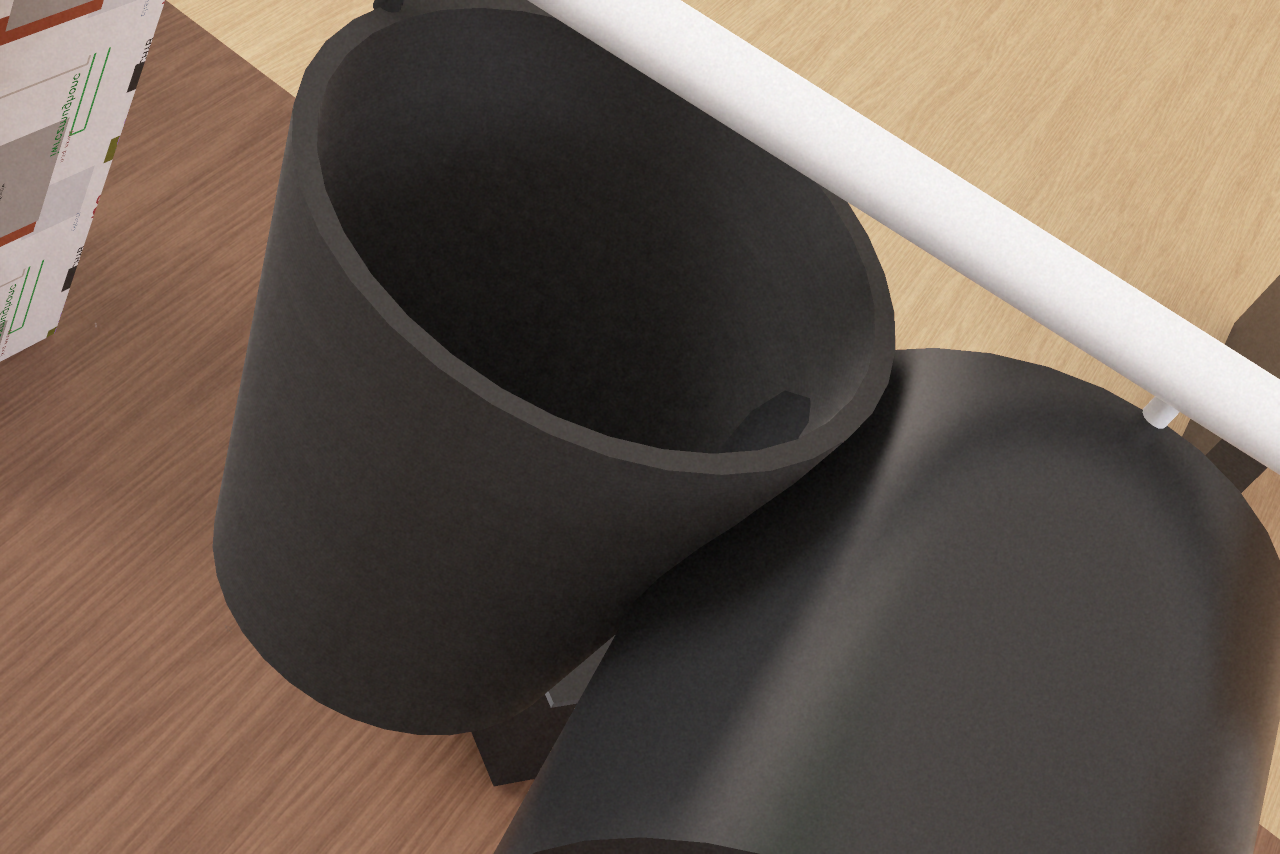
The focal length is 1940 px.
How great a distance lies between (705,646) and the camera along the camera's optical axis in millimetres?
218

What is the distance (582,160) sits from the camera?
27.5cm

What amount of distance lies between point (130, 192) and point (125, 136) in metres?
0.03

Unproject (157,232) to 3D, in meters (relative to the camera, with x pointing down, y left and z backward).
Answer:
(-0.060, 0.149, -0.600)

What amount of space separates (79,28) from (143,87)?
19.2cm

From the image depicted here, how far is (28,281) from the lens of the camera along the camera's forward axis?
0.52m

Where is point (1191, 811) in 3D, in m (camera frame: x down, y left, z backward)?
(0.042, -0.061, -0.213)

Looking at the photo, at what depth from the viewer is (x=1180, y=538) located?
0.23 metres

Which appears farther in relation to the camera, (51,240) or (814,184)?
(51,240)

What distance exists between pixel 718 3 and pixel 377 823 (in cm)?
193.3

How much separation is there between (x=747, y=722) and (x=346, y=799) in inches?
12.34

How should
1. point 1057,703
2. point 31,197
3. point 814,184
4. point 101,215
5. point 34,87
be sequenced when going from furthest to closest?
point 101,215
point 31,197
point 34,87
point 814,184
point 1057,703

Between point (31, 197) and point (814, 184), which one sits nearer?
point (814, 184)

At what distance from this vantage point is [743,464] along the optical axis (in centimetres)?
21.9

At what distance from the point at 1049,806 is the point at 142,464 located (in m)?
0.39

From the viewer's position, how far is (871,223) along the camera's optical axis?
216.2 centimetres

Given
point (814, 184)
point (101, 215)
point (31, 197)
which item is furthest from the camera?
point (101, 215)

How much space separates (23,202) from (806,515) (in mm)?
319

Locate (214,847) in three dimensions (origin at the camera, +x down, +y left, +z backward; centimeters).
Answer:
(10.3, 10.4, -47.3)

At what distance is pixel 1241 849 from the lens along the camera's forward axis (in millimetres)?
225

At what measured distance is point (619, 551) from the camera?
0.23 metres

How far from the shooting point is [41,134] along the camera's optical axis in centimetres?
47.2

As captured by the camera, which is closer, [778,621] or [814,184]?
[778,621]
